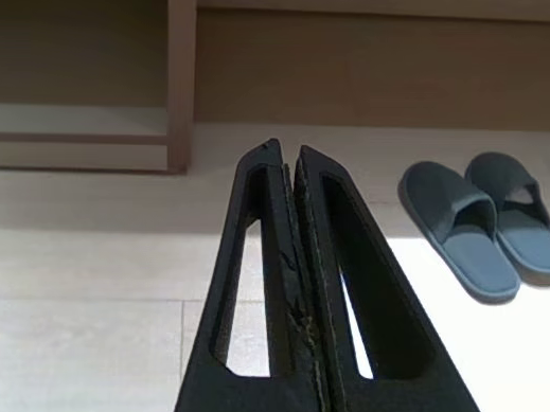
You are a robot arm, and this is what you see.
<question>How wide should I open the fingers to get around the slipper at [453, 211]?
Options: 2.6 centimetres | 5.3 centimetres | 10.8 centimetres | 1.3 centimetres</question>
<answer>10.8 centimetres</answer>
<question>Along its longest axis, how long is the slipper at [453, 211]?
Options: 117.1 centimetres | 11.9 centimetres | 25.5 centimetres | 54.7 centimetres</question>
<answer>25.5 centimetres</answer>
